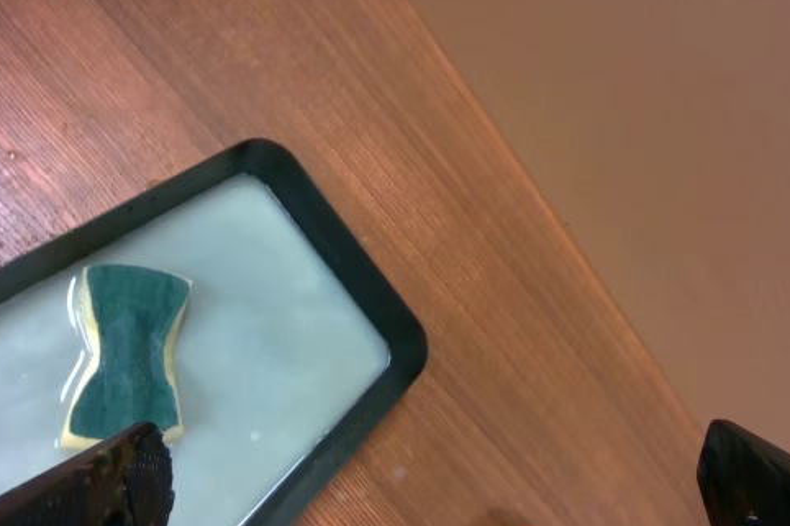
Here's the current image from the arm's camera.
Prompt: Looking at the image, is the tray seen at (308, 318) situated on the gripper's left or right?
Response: Left

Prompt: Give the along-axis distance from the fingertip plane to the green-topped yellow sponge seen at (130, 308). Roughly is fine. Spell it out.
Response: Sixteen centimetres

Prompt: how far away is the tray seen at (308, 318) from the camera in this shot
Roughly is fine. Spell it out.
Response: Thirty-six centimetres

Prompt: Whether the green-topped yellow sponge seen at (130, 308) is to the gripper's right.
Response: No

